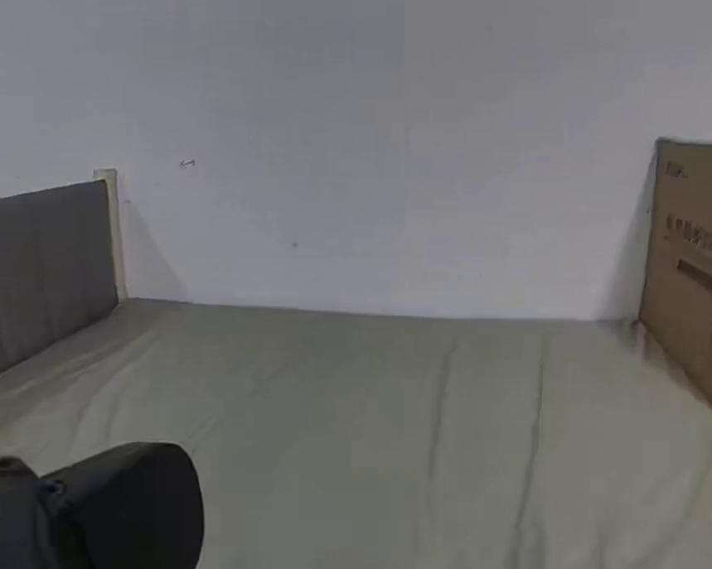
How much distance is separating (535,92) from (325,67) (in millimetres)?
526

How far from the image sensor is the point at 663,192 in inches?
38.54

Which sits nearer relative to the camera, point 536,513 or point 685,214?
point 536,513

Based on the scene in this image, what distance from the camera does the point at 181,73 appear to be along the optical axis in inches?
46.14

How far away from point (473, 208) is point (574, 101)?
1.214 ft

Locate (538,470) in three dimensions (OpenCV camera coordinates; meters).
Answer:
(0.250, 0.278, 0.617)

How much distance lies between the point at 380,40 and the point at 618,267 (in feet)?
2.806

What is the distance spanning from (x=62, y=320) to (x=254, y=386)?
23.79 inches

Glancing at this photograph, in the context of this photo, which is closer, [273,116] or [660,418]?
[660,418]

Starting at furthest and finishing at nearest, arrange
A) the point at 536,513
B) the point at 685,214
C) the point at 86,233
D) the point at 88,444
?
1. the point at 86,233
2. the point at 685,214
3. the point at 88,444
4. the point at 536,513

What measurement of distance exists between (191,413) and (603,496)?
26.12 inches

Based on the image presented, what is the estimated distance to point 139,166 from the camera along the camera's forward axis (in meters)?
1.277

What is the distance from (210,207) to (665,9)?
131.7cm

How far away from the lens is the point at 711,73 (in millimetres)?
871

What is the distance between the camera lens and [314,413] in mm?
801

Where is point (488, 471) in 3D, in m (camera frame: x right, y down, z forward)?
(0.178, 0.273, 0.627)

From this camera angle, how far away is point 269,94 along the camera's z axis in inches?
45.02

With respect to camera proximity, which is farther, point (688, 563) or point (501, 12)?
point (501, 12)

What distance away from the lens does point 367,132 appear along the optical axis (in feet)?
3.691

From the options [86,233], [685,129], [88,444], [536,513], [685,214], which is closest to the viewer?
[536,513]

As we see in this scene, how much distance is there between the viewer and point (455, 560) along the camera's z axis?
18.93 inches

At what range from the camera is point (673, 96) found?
923 millimetres

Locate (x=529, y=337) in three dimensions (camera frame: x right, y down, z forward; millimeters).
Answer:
(406, 133, 1064)
